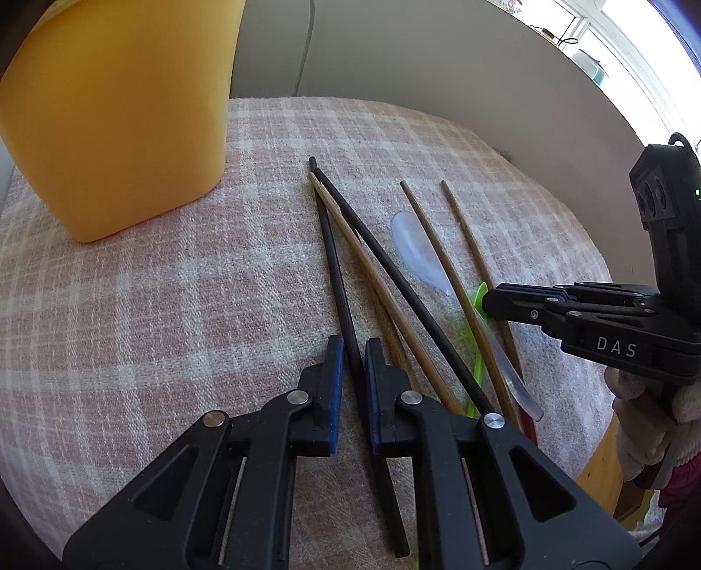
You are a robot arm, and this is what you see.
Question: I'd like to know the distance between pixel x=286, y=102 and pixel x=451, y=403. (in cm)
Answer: ~26.7 cm

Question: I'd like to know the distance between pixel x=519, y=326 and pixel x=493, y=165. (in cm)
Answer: ~19.5 cm

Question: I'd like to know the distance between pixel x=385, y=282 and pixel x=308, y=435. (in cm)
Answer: ~9.6 cm

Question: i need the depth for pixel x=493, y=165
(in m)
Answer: 0.261 m, roughly.

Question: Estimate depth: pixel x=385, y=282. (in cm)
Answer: The depth is 14.6 cm.

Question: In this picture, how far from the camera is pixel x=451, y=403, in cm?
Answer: 11.6 cm.

